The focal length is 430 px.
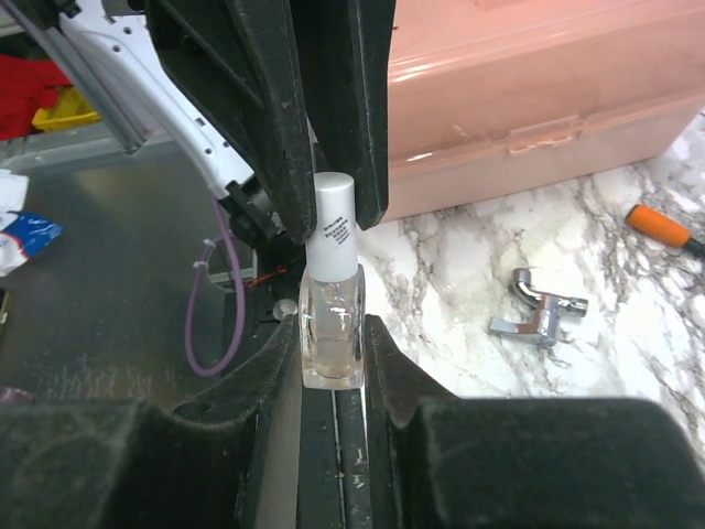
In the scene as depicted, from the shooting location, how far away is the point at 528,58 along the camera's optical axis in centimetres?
38.9

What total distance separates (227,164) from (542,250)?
14.36 inches

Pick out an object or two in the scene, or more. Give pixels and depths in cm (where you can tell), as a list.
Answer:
- white cap (333, 222): 12.4 cm
- small metal fitting (538, 313): 45.0 cm
- small clear nail polish bottle (332, 336)

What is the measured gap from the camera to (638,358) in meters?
0.433

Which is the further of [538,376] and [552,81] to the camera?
[538,376]

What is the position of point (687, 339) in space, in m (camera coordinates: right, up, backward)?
(0.338, -0.074, -0.435)

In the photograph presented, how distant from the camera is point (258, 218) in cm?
43.3

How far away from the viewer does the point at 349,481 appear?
0.419 metres

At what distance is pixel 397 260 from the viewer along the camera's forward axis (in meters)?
0.530

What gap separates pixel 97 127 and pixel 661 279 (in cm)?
86.8

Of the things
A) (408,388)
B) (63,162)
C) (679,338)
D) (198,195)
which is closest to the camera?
(408,388)

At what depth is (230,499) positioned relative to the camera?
0.060m

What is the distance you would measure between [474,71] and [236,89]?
0.322 metres

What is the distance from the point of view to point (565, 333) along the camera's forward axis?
0.456 metres

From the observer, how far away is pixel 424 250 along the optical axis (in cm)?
53.2

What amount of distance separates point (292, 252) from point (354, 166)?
0.412m

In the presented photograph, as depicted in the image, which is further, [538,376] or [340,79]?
[538,376]

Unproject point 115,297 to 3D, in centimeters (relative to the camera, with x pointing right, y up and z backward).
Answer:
(-31.4, -3.9, -56.2)
